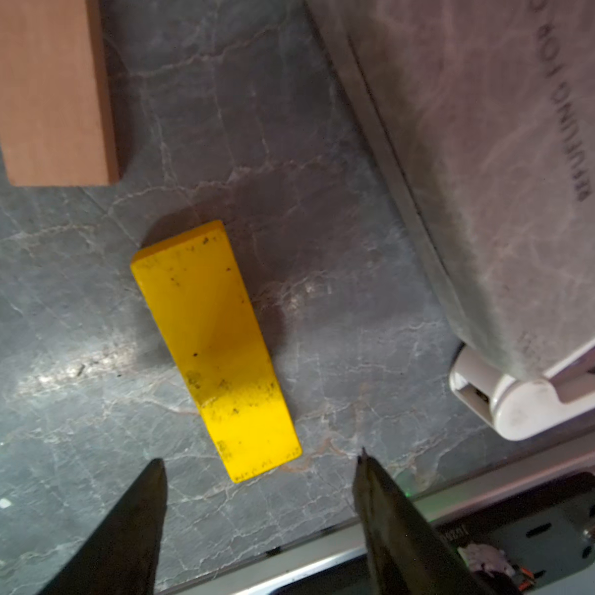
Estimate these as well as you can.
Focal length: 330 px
Prompt: Which way and how far, horizontally and vertically, to line the fingers up with the tan plank at (38, 38)? In cm, please. A rough figure will do. Number only. Count right and up as positive.
Response: -5, 10

Prompt: Which way and how far, horizontally and vertically, to line the fingers up with the yellow plank at (187, 273)? In cm, please. A rough figure will do. Number only. Use signs: + is right and up.
Response: -2, 5

Prompt: Determine if the end effector, advanced 6.4 centimeters along its pointing direction, would still be short of the yellow plank at (187, 273). Yes or no?
Response: no

